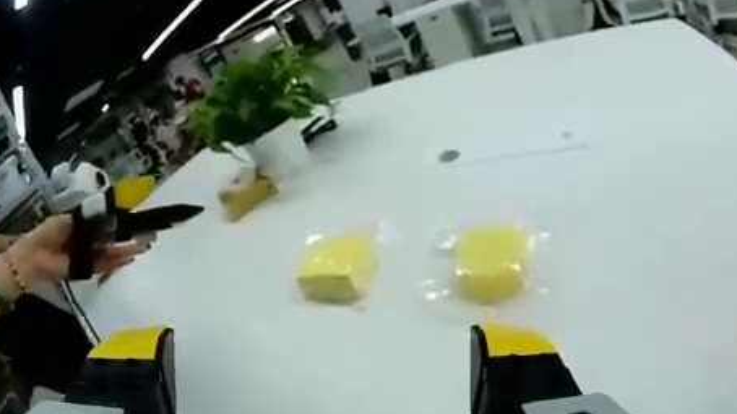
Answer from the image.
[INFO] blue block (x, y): not in view
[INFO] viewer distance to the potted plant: 30.8in
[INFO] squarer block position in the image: (340,265)
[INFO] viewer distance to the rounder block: 11.7in
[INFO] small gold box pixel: (245,190)
